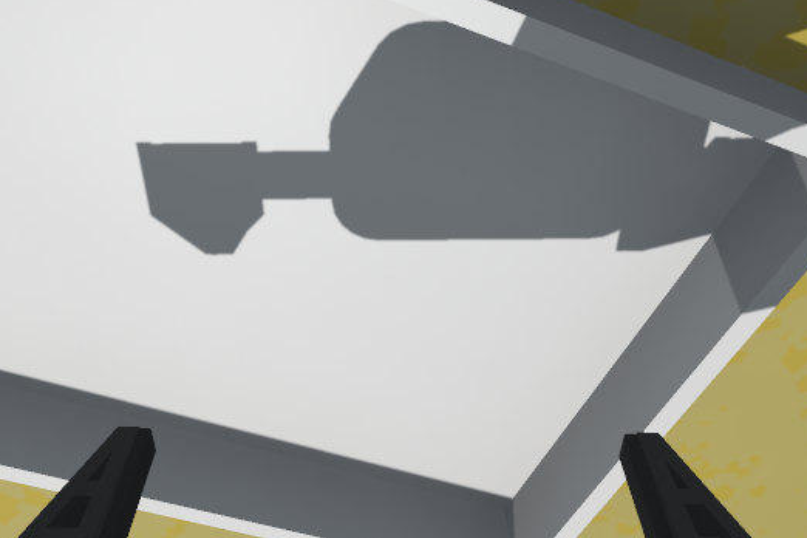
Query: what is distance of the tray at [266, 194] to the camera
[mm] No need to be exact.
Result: 173
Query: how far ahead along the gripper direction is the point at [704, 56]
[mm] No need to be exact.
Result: 49
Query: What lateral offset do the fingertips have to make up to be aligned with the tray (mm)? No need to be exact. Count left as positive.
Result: 28
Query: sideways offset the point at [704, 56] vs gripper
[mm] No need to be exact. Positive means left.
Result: -64
